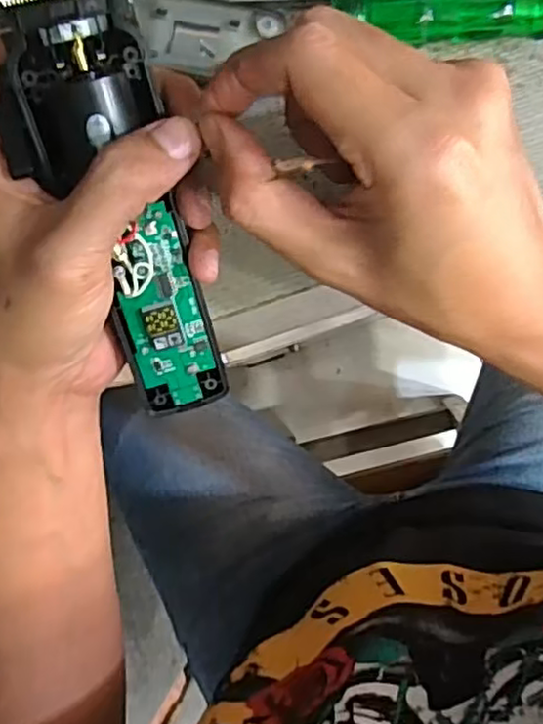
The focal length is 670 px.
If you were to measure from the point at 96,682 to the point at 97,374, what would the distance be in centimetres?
17.4

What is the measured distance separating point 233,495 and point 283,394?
0.572 meters

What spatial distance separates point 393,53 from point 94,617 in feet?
0.935

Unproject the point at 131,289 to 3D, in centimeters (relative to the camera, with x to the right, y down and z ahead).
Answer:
(-5.3, -2.8, 25.2)

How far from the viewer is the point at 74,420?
28.0 centimetres

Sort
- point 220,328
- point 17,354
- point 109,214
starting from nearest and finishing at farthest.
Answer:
1. point 109,214
2. point 17,354
3. point 220,328

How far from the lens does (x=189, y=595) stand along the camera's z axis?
600 mm

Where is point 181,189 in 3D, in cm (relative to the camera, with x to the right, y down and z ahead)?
(-3.2, -6.2, 23.3)

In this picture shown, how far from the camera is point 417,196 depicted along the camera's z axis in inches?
7.05

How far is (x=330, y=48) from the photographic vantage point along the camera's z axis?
0.582ft

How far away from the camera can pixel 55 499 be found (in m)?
0.289

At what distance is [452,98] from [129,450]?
528 millimetres

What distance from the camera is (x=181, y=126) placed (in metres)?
0.217

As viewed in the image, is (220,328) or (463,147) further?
(220,328)

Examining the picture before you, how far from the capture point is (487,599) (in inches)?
15.38

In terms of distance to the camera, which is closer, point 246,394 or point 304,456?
point 304,456

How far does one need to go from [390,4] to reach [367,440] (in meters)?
0.819

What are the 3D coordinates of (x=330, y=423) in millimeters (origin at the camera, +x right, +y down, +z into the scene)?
(100, 101, 1135)

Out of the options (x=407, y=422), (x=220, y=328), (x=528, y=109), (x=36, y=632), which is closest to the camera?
(x=528, y=109)

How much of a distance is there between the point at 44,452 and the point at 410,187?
180 mm

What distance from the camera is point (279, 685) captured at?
0.337m

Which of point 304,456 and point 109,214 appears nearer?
point 109,214

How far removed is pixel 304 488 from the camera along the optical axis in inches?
24.83
